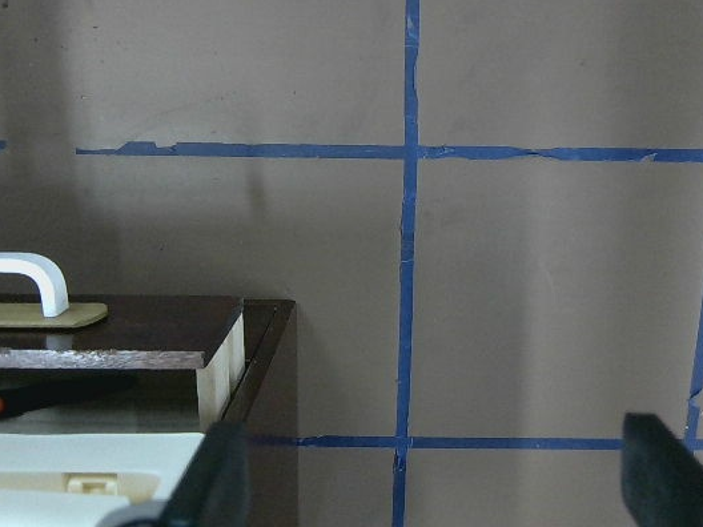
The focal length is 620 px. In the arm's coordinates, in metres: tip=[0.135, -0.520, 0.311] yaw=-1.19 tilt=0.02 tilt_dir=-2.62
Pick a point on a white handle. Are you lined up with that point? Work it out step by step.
White handle: pixel (36, 266)
Going straight down, the gripper lands at: (398, 228)
Offset right in the image ≈ -0.210 m
Offset up in the image ≈ 0.003 m
Image right, in the arm's axes = (cos(yaw), sin(yaw)) = (cos(-1.19), sin(-1.19)) = (0.372, -0.928)
Image up, in the arm's axes = (-sin(yaw), cos(yaw)) = (0.928, 0.372)
Move = offset right · image right + offset up · image up = -0.210 · (0.372, -0.928) + 0.003 · (0.928, 0.372) = (-0.075, 0.196) m
Target = tip + move = (0.135, -0.520) + (-0.075, 0.196) = (0.060, -0.324) m
Distance to move = √((-0.075)² + 0.196²) = 0.210 m
Lined up (within 0.02 m)? 0.210 ≥ 0.02, so no
